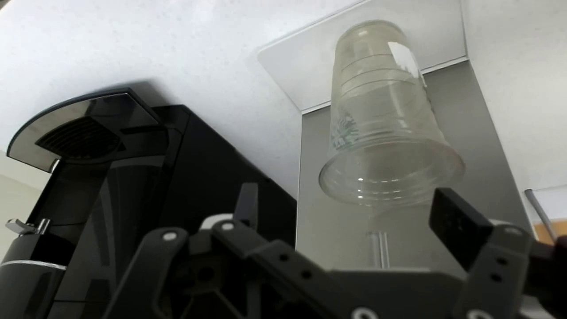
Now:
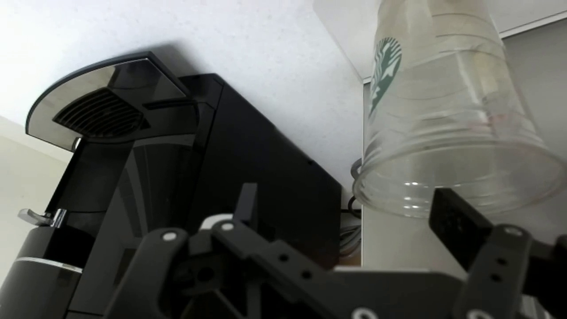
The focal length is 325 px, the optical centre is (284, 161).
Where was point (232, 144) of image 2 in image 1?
[197, 163]
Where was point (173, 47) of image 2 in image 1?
[148, 83]
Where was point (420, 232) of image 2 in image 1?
[335, 224]
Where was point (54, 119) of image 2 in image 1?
[36, 143]
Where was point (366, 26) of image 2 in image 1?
[298, 73]
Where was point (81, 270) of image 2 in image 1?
[65, 267]
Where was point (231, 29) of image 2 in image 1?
[196, 71]
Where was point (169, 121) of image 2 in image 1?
[143, 144]
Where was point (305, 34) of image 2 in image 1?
[255, 76]
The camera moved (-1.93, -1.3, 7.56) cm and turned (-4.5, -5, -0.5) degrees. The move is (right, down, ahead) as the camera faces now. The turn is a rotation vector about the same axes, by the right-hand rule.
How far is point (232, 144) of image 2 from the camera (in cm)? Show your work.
Match in image 1: (197, 163)
Lens distortion: small
Corrected for the turn = (197, 163) rotated by (4.5, 5, 0.5) degrees = (227, 137)
Disparity in y = 137 - 144 = -7 px, too small to triangulate
Depth ≈ 35.1 cm
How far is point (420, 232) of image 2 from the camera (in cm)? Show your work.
Match in image 1: (335, 224)
Lens distortion: small
Corrected for the turn = (335, 224) rotated by (4.5, 5, 0.5) degrees = (363, 199)
Disparity in x = 363 - 420 = -57 px
Pixels from centre = 363 - 284 = 79 px
Depth = (focal length · move right - pixels from centre · move ahead) / disparity = (325 · (-1.93) - 79 · 7.56) / (-57) = (-627.25 - 597.24) / (-57) = -1224.49 / (-57) = 21.5 cm
